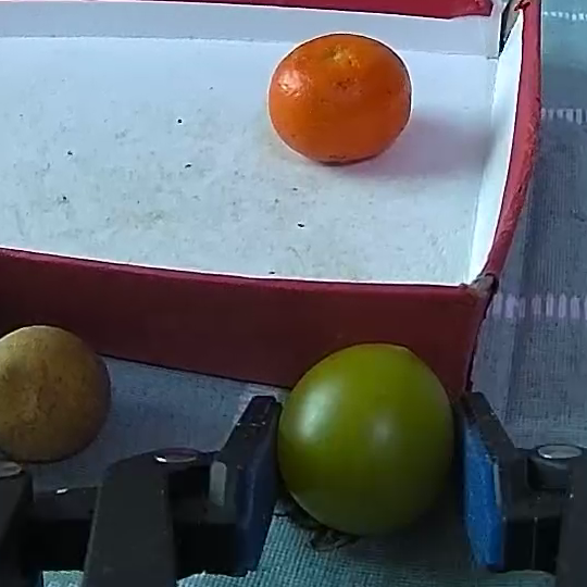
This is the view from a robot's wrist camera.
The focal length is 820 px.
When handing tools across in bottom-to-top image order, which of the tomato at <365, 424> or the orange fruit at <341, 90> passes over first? the tomato
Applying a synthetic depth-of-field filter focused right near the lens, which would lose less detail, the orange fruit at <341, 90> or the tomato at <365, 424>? the tomato
